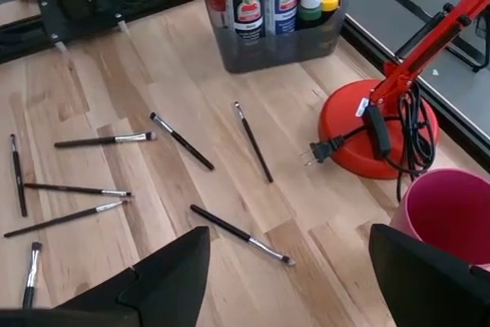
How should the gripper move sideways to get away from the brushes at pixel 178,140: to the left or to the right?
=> right
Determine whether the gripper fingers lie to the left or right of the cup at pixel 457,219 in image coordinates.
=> left
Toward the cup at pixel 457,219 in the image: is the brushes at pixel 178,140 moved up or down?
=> down
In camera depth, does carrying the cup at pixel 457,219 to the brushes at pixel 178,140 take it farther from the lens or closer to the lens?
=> farther
